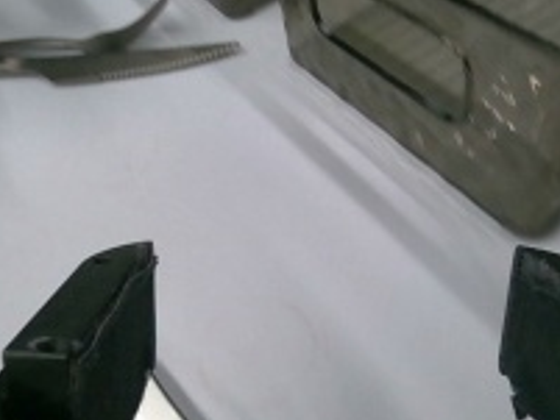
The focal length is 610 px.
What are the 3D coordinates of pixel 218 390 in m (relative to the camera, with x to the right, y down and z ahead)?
(-0.020, 0.058, 0.190)

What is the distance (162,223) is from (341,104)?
0.092 meters

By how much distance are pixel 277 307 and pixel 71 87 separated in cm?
17.5

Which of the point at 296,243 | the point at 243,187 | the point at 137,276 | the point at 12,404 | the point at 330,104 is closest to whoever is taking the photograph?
the point at 12,404

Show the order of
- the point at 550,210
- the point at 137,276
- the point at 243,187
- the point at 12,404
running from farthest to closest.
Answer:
1. the point at 243,187
2. the point at 550,210
3. the point at 137,276
4. the point at 12,404

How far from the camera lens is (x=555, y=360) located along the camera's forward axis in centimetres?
8.4

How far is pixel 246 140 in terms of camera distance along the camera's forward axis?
261mm

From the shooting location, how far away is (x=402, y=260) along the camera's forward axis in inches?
8.24

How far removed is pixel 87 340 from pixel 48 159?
0.227 meters

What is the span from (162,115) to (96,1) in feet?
0.399

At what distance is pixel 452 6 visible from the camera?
17.2cm

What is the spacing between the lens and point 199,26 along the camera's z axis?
323mm

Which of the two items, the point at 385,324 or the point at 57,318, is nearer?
the point at 57,318

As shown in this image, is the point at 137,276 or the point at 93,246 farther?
the point at 93,246

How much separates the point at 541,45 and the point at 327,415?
11.7 cm

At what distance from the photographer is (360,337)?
193 millimetres

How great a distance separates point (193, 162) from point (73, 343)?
0.641 feet

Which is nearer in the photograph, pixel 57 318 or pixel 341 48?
pixel 57 318

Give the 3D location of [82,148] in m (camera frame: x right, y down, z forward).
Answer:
(-0.090, -0.028, 0.277)

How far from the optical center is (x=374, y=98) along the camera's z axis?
0.240m

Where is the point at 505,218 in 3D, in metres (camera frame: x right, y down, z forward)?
(0.076, 0.003, 0.207)

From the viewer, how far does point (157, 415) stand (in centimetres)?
18.7

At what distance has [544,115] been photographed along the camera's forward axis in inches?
6.51
